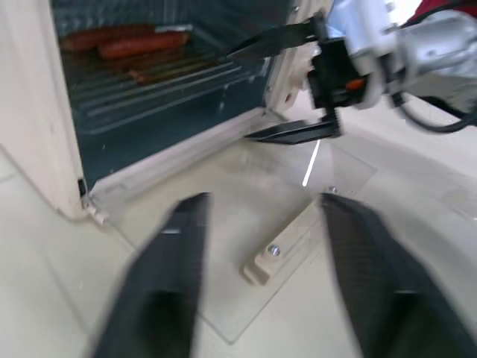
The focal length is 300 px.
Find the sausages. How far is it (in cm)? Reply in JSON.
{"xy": [123, 44], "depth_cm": 32.1}
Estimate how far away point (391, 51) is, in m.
0.228
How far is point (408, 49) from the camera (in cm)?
22.6
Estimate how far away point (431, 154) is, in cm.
44.5
